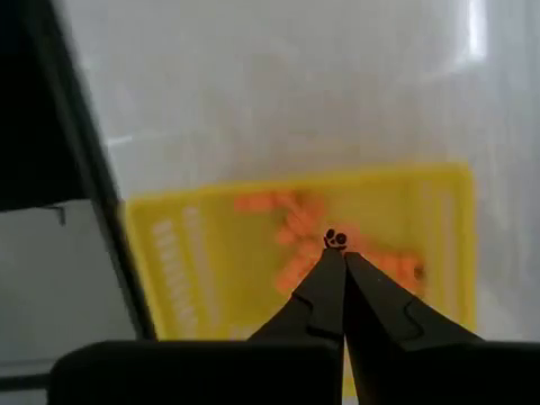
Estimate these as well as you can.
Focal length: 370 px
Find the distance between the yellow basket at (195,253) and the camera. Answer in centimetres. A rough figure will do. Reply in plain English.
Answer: The estimated depth of the yellow basket at (195,253) from the camera is 23 centimetres.
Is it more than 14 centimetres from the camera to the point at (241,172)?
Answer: yes
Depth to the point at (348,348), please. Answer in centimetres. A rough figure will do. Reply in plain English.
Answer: The point at (348,348) is at a depth of 9 centimetres.
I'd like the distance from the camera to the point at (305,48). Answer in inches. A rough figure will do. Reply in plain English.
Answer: The distance between the lens and the point at (305,48) is 8 inches.
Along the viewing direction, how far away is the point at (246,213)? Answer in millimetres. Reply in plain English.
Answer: In this image, the depth of the point at (246,213) is roughly 224 millimetres.
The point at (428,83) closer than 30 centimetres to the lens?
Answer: yes
